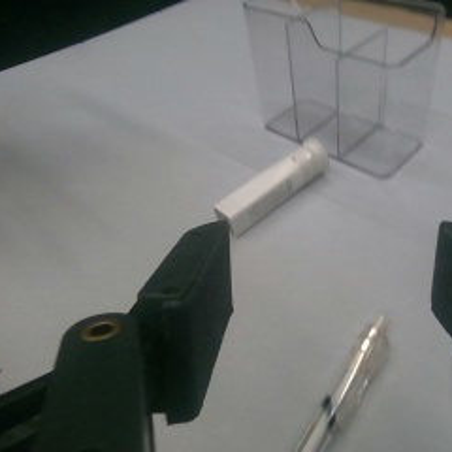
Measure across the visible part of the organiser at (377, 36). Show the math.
True size ≈ 13.2 cm
Opposite edges: (258, 88), (432, 88)
Size in pixels = 432 - 258 = 174 px
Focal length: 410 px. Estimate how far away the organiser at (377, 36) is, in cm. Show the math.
Depth = focal length · true size / size in pixels = 410 · 13.2 / 174 = 31.1 cm
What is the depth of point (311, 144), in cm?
29.5
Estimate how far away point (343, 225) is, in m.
0.27
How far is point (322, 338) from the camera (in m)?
0.21
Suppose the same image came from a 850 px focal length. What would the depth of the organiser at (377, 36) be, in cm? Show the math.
Depth = focal length · true size / size in pixels = 850 · 13.2 / 174 = 64.5 cm
